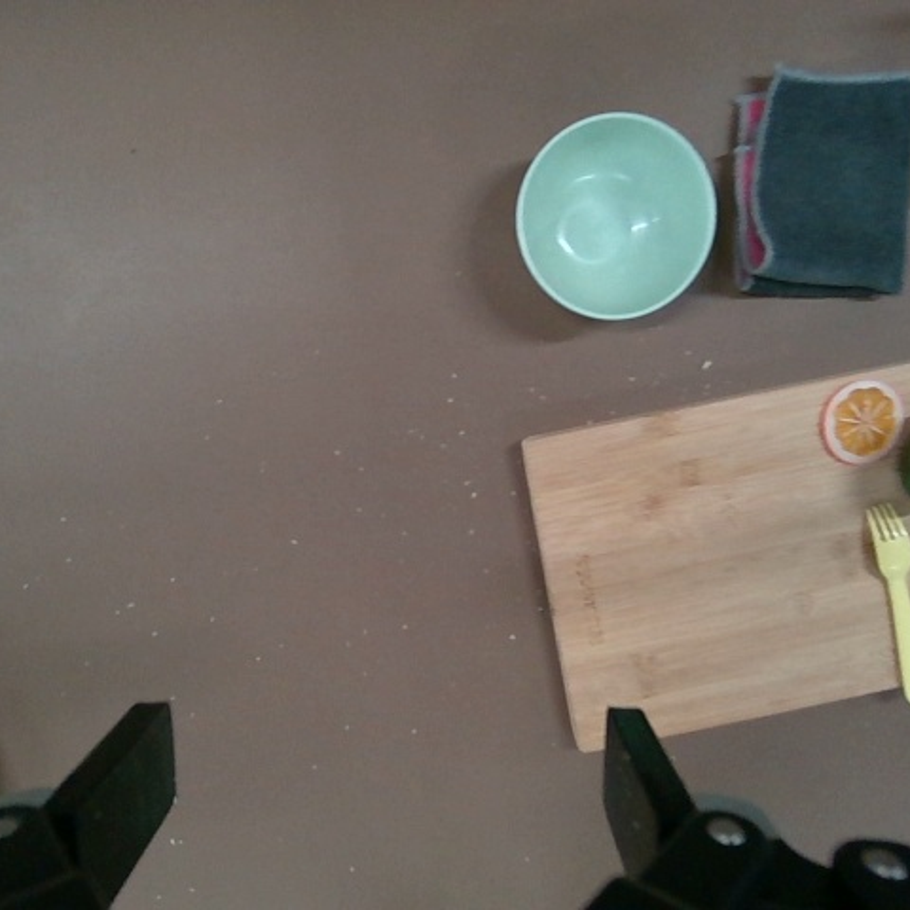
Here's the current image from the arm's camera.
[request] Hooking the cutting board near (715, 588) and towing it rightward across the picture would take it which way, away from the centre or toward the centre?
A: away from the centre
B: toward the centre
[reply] A: away from the centre
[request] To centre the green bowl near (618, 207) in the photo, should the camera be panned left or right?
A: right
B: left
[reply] A: right
